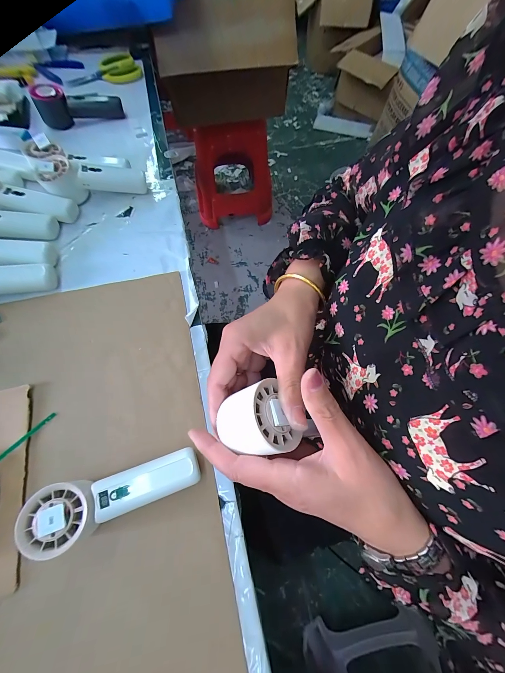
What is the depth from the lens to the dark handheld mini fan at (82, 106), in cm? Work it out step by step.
Edges: (35, 106), (122, 106)
Actual size across the view: about 17.6 cm
Apparent size = 122 - 35 = 87 px
Focal length: about 260 px
Depth = focal length * actual size / apparent size = 260 * 17.6 / 87 = 52.6 cm
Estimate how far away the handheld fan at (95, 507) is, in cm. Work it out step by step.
Edges: (14, 541), (191, 448)
Actual size across the view: about 20.2 cm
Apparent size = sqrt((191 - 14)^2 + (541 - 448)^2) = 200 px
Depth = focal length * actual size / apparent size = 260 * 20.2 / 200 = 26.3 cm
